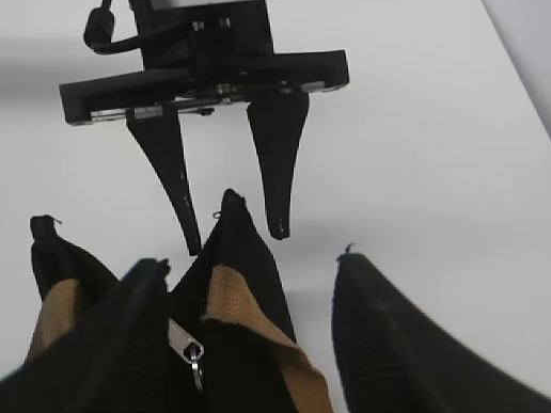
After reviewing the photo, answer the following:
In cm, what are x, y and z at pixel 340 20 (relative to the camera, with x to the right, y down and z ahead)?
(7.5, -21.6, 60.7)

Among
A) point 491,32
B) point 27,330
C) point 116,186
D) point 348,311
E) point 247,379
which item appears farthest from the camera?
point 491,32

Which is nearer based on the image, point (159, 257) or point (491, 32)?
point (159, 257)

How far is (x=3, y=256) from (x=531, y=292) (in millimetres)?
439

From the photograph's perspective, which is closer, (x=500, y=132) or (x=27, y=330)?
(x=27, y=330)

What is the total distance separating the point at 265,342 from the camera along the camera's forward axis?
0.856 ft

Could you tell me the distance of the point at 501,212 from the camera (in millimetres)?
481

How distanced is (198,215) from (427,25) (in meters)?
0.357

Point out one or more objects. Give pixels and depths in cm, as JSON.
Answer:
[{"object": "bag", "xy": [231, 211], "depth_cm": 25.8}]

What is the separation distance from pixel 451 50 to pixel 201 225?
1.136 feet

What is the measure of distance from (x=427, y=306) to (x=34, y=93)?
43.2 cm

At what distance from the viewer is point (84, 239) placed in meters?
0.451

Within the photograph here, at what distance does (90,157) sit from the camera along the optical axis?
495mm

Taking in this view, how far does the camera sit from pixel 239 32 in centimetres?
25.0

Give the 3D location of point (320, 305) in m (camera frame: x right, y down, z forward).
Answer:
(0.037, 0.080, 0.429)

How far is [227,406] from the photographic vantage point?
22.4 centimetres

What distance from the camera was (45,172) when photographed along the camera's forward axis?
48.4 cm

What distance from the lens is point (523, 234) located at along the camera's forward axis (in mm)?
470
